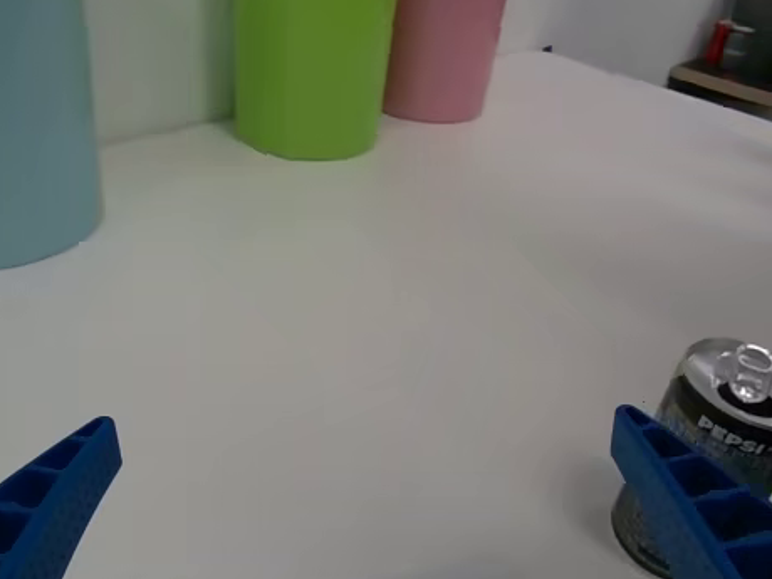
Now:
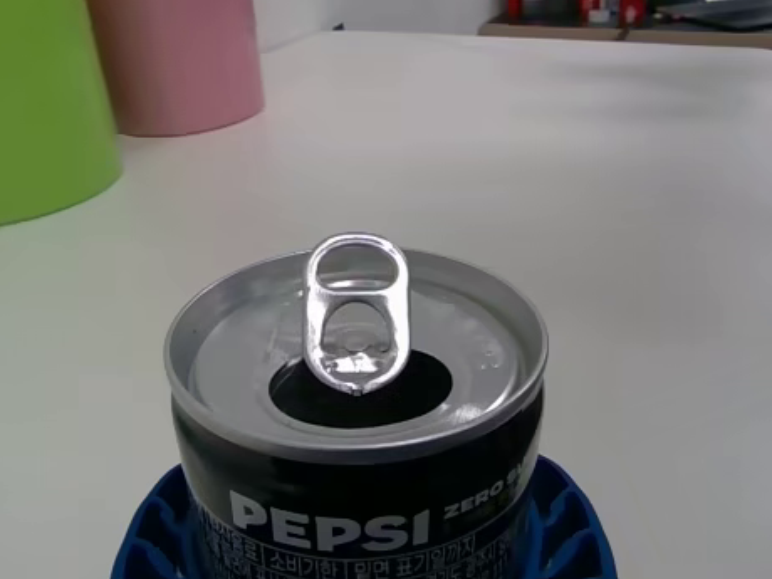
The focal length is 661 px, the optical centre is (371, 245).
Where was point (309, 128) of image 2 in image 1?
[516, 142]
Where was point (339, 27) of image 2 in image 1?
[548, 49]
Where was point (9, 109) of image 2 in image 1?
[330, 85]
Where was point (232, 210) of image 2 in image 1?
[456, 194]
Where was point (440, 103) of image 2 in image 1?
[624, 148]
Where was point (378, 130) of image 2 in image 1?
[570, 158]
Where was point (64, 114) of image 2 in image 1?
[360, 95]
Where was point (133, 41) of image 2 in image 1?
[408, 45]
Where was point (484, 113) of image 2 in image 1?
[658, 167]
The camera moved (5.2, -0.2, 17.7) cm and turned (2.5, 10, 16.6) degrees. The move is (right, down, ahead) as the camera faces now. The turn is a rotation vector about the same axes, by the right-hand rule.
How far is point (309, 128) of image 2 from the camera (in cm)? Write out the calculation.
Same point in image 1: (516, 142)
Lens distortion: small
Without the rotation = (516, 142) rotated by (-2.5, -10, -16.6) degrees = (369, 153)
Parallax in x = 369 - 309 = 60 px
Pixels from centre = 369 - 371 = -2 px
Depth = (focal length × move right - pixels from centre × move ahead) / parallax = (661 × 5.2 - (-2) × 17.7) / 60 = (3437.2 - (-35.4)) / 60 = 3472.6 / 60 = 57.9 cm
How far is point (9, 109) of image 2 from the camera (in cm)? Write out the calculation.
Same point in image 1: (330, 85)
Lens distortion: small
Without the rotation = (330, 85) rotated by (-2.5, -10, -16.6) degrees = (173, 146)
Parallax in x = 173 - 9 = 164 px
Pixels from centre = 173 - 371 = -198 px
Depth = (focal length × move right - pixels from centre × move ahead) / parallax = (661 × 5.2 - (-198) × 17.7) / 164 = (3437.2 - (-3504.6)) / 164 = 6941.8 / 164 = 42.3 cm
